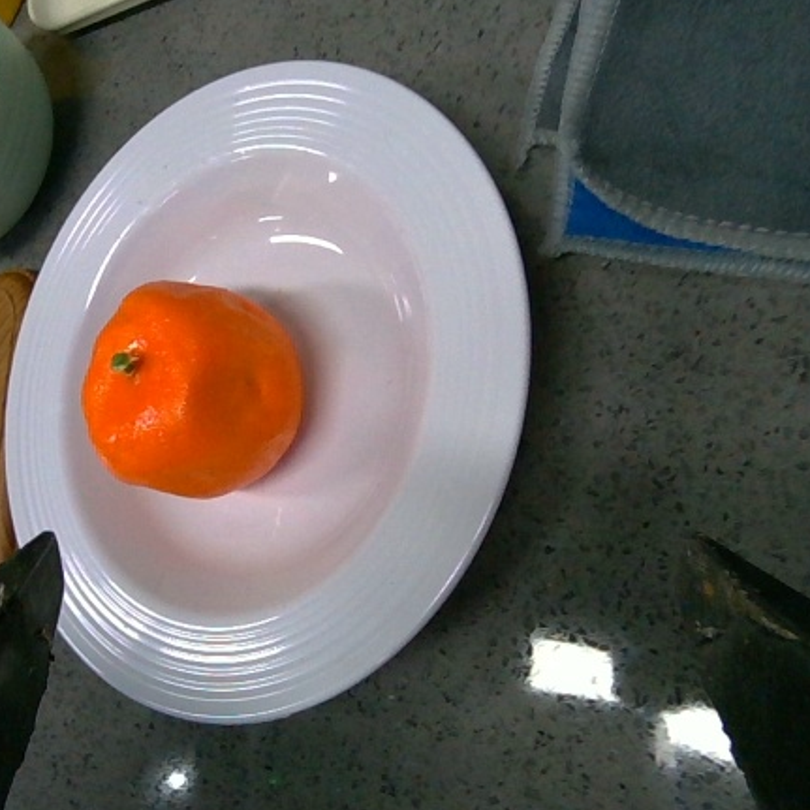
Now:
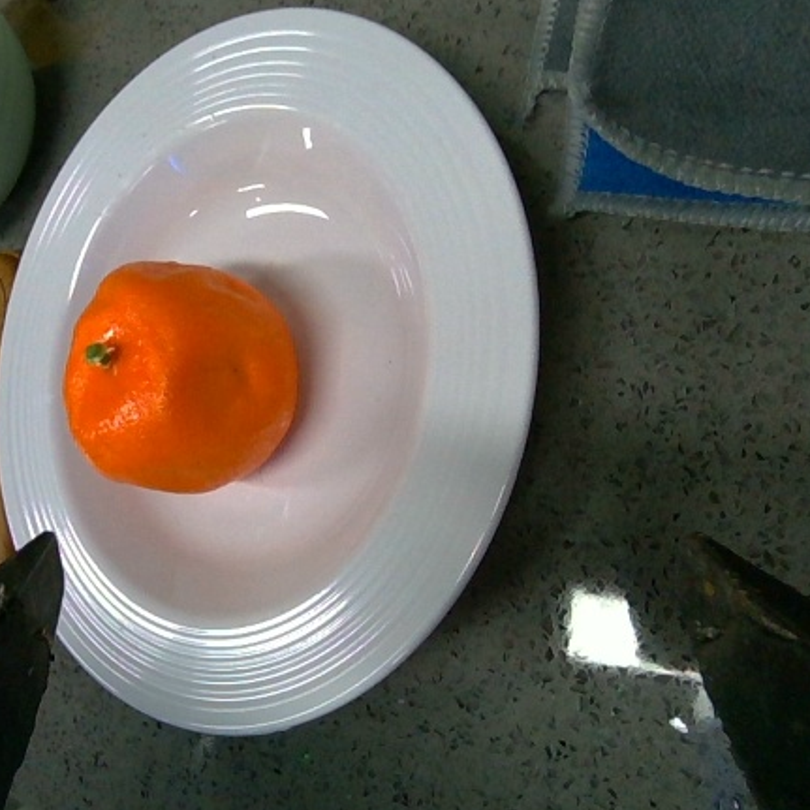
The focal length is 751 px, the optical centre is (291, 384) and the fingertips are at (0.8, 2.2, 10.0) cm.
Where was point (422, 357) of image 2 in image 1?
[422, 377]
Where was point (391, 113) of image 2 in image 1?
[401, 158]
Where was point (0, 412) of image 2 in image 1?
[10, 419]
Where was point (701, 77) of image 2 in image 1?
[673, 141]
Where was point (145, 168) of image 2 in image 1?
[165, 196]
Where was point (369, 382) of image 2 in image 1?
[370, 400]
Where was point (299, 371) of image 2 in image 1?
[303, 388]
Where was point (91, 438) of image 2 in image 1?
[110, 442]
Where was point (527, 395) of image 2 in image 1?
[517, 415]
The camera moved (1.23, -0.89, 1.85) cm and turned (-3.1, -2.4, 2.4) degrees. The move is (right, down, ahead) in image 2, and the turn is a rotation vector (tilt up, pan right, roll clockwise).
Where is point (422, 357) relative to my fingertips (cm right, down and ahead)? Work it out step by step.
Match in image 1: (422, 377)
Lens distortion: small
Without the rotation = (422, 377) rotated by (3.1, 2.4, -2.4) degrees = (454, 330)
Shift in x = 454 - 422 = 32 px
Pixels from centre = 454 - 291 = 163 px
Depth = (focal length * move right - pixels from centre * move ahead) / shift = (751 * 1.23 - 163 * 1.85) / 32 = (923.73 - 301.55) / 32 = 622.18 / 32 = 19.4 cm
Right of the camera = (x - centre x) * depth / focal length = (422 - 291) * 19.4 / 751 = 3.4 cm
Down from the camera = (y - centre y) * depth / focal length = (357 - 384) * 19.4 / 751 = -0.7 cm
From the fingertips = (right, down, depth) - fingertips = (3.4, -0.7, 19.4) - (0.8, 2.2, 10.0) = (2.6, -2.9, 9.4) cm
Between the fingers? no
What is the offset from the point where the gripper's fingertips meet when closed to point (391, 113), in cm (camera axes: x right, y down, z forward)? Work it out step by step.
Match in image 1: (401, 158)
Lens distortion: small
Without the rotation = (401, 158) rotated by (3.1, 2.4, -2.4) degrees = (425, 106)
Shift in x = 425 - 391 = 34 px
Pixels from centre = 425 - 291 = 134 px
Depth = (focal length * move right - pixels from centre * move ahead) / shift = (751 * 1.23 - 134 * 1.85) / 34 = (923.73 - 247.9) / 34 = 675.83 / 34 = 19.9 cm
Right of the camera = (x - centre x) * depth / focal length = (391 - 291) * 19.9 / 751 = 2.6 cm
Down from the camera = (y - centre y) * depth / focal length = (113 - 384) * 19.9 / 751 = -7.2 cm
From the fingertips = (right, down, depth) - fingertips = (2.6, -7.2, 19.9) - (0.8, 2.2, 10.0) = (1.8, -9.4, 9.9) cm
Between the fingers? no
